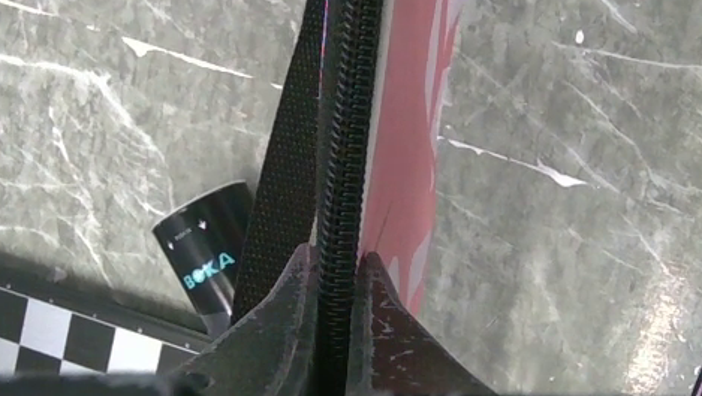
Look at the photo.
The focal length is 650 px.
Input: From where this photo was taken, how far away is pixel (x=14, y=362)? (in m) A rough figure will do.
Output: 0.47 metres from the camera.
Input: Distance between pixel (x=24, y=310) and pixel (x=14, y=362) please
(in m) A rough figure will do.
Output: About 0.04 metres, straight-line.
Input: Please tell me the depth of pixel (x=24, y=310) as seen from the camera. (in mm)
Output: Maybe 469 millimetres.
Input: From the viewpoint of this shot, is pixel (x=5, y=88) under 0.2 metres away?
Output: No
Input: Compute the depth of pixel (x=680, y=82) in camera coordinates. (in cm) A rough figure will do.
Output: The depth is 38 centimetres.
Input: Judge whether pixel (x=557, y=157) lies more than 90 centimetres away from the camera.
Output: No
